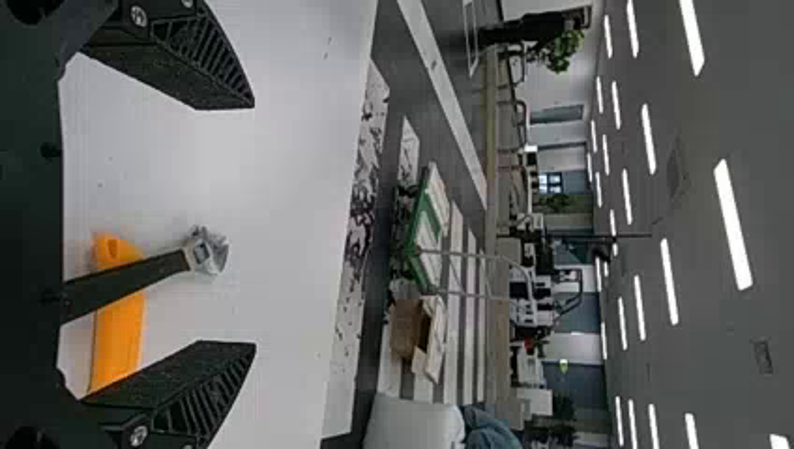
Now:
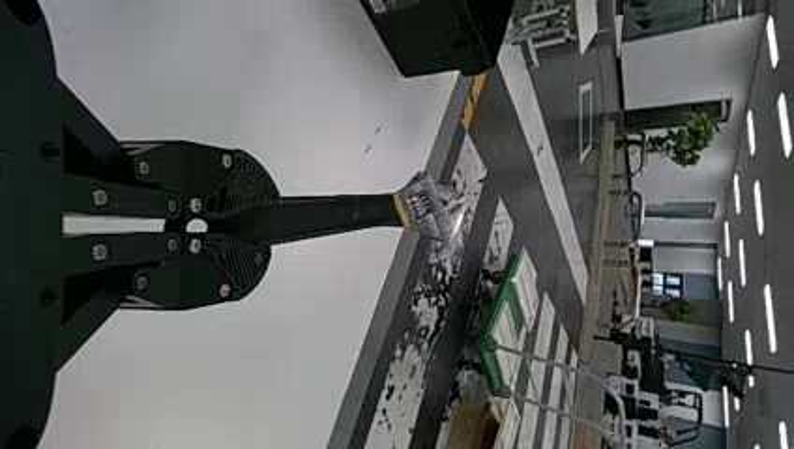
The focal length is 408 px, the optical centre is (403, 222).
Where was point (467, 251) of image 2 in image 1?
[382, 170]
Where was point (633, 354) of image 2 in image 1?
[529, 246]
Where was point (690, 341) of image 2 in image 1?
[571, 228]
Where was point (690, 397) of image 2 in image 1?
[573, 273]
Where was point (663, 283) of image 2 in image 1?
[547, 182]
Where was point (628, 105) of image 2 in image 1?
[506, 16]
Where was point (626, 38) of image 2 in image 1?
out of view
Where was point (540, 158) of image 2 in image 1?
[434, 73]
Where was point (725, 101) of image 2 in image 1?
[587, 8]
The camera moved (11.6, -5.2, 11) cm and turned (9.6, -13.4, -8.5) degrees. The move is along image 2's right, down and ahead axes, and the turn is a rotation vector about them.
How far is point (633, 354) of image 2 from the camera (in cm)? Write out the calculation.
Same point in image 1: (529, 246)
Lens distortion: small
Corrected for the turn = (529, 246) rotated by (-9.6, 13.4, 8.5) degrees = (638, 352)
Disparity in x = 638 - 633 = 5 px, too small to triangulate
Estimated depth: about 802.6 cm
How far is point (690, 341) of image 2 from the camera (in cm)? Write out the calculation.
Same point in image 1: (571, 228)
Lens distortion: small
Corrected for the turn = (571, 228) rotated by (-9.6, 13.4, 8.5) degrees = (694, 340)
Disparity in x = 694 - 690 = 4 px, too small to triangulate
Estimated depth: about 1160.3 cm
